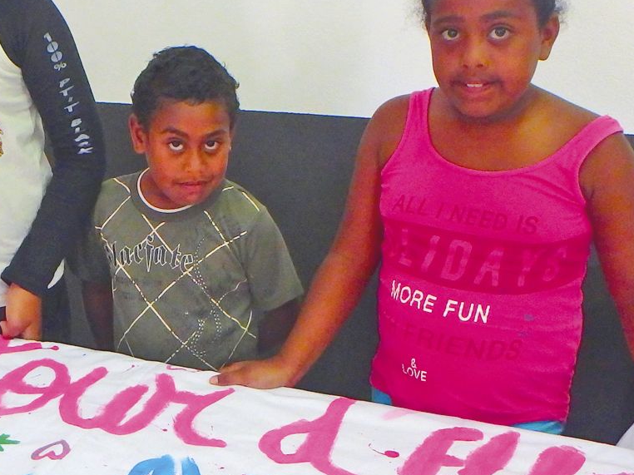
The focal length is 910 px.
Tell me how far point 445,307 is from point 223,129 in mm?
430

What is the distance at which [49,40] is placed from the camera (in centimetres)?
132

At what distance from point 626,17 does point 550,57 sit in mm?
147

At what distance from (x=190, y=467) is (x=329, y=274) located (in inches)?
17.0

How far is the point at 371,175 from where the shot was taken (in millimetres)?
1357

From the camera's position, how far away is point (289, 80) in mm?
2024

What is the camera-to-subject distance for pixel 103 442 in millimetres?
1057

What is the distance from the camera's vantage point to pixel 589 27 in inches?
72.8

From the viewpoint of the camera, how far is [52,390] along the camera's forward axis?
3.81 ft

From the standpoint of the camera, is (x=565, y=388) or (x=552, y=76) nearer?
(x=565, y=388)

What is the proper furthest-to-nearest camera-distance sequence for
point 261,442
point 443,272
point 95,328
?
point 95,328, point 443,272, point 261,442

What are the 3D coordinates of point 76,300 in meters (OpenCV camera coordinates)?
(-0.64, 0.17, 2.35)

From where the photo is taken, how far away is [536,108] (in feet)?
4.19

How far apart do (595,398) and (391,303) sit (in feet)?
2.53

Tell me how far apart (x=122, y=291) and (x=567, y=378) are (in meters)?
0.67

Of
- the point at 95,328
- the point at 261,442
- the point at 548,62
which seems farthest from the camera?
the point at 548,62

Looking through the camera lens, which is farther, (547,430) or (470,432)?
(547,430)

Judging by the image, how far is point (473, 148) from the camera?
1284 millimetres

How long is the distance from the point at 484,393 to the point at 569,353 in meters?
0.13

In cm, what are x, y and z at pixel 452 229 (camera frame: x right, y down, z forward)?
(18, -1, 129)

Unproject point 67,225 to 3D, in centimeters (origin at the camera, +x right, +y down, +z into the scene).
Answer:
(-39, -2, 137)

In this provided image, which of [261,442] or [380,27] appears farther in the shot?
[380,27]

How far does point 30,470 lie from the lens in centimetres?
99
